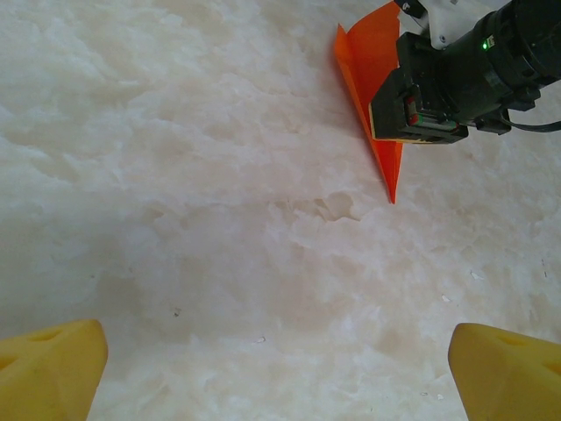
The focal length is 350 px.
Give me the depth of the surface at 427,335.
About 281 millimetres from the camera.
Which has the lower depth value, the surface at 69,57 or the plane at 372,80?
Going with the surface at 69,57.
Let me check the distance from the plane at 372,80 to the surface at 69,57.
Roughly 264 millimetres.
Any idea how far the surface at 530,394 is from the surface at 35,114?
approx 279 millimetres
The surface at 530,394 — depth?
About 66 millimetres from the camera.
Is the surface at 35,114 in front of the surface at 394,196, as seen from the camera?
yes
